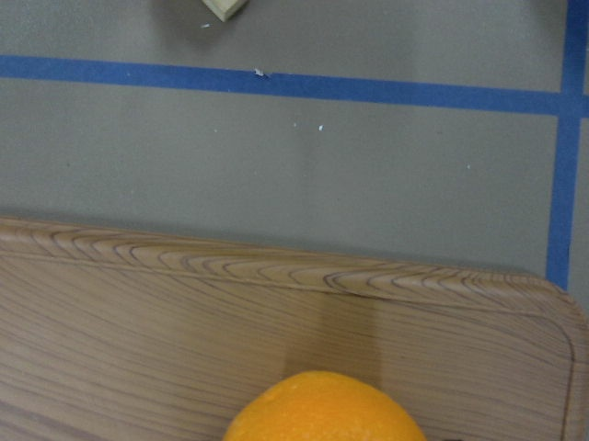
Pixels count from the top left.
Quick one: depth of the point at (235, 428)?
Answer: 14 centimetres.
How far is the point at (108, 66) from me, looking through this camera?
Answer: 19 centimetres.
What is the depth value of the point at (479, 168)?
Answer: 19 centimetres.
At what distance from the camera does the point at (537, 170) appear?
Answer: 19 centimetres.
depth from camera for the point at (358, 109)
Answer: 19 centimetres.
the depth at the point at (265, 107)?
Answer: 19 centimetres.
quick q: the point at (425, 363) under 10 centimetres from the cam?
Answer: No.
